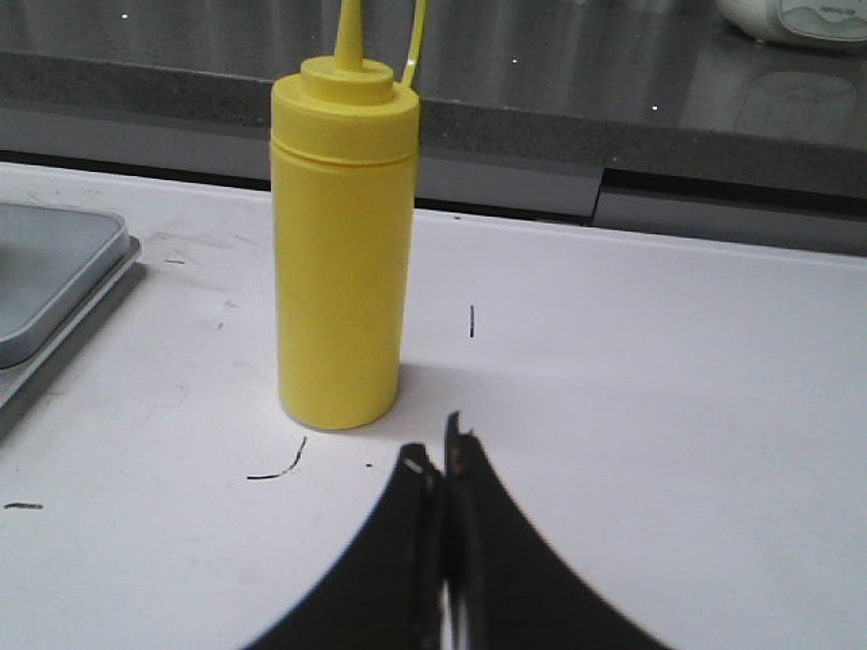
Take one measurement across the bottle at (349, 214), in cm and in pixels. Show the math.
Actual span: about 5.9 cm
Opposite edges: (274, 211), (413, 217)
Span in pixels = sqrt((413 - 274)^2 + (217 - 211)^2) = 139 px
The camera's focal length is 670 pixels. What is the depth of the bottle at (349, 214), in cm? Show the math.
Distance from the camera = focal length * actual span / span in pixels = 670 * 5.9 / 139 = 28.4 cm
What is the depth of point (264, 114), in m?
0.53
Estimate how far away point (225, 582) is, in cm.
26.5
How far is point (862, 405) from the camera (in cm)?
40.1
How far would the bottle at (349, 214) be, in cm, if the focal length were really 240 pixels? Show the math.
Distance from the camera = focal length * actual span / span in pixels = 240 * 5.9 / 139 = 10.2 cm
